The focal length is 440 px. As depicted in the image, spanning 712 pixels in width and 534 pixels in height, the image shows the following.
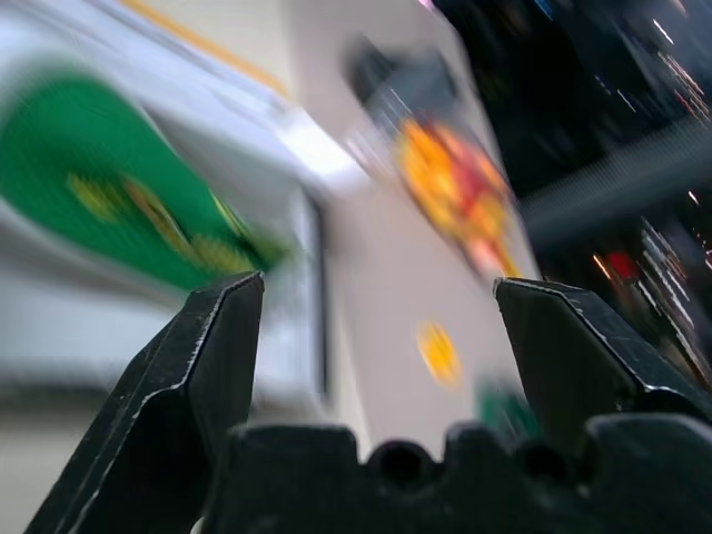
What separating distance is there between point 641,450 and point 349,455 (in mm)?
34

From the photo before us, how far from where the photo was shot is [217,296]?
79mm

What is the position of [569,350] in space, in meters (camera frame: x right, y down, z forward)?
(0.037, 0.014, 0.074)

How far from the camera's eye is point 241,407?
8.1 cm

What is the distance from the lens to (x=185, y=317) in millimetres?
73

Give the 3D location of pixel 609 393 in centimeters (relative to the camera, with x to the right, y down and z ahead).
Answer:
(3.8, 1.9, 6.4)

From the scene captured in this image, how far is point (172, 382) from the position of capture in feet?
0.196

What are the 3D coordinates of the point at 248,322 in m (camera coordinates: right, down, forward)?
(-0.021, 0.012, 0.091)

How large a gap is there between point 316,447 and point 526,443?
0.027 m

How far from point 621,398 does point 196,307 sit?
0.221 feet

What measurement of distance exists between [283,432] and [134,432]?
0.76 inches

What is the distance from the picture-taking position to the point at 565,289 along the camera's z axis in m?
0.081

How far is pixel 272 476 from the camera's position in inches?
1.99

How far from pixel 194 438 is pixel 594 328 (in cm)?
6.3

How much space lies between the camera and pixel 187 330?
0.227 feet

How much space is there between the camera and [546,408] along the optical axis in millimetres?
84

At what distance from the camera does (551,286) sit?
0.085 m
